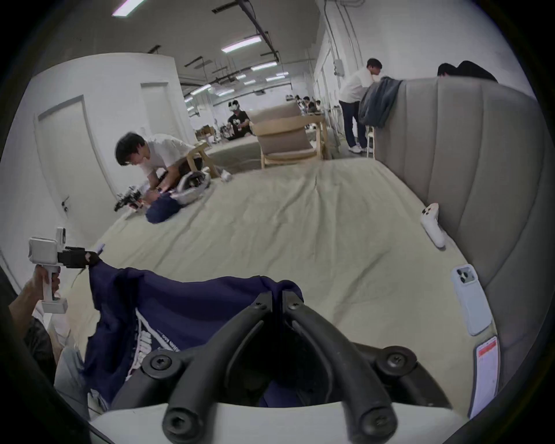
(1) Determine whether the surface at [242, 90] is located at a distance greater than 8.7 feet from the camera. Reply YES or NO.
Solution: YES
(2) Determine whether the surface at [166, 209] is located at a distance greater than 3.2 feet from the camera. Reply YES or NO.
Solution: NO
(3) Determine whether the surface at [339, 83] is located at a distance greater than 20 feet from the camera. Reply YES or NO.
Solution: NO
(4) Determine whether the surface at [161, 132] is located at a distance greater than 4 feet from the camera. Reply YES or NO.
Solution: YES
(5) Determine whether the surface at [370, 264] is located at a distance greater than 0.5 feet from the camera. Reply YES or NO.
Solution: YES
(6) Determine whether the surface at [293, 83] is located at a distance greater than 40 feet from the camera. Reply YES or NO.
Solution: NO
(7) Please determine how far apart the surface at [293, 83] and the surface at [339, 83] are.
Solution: ~12.9 feet
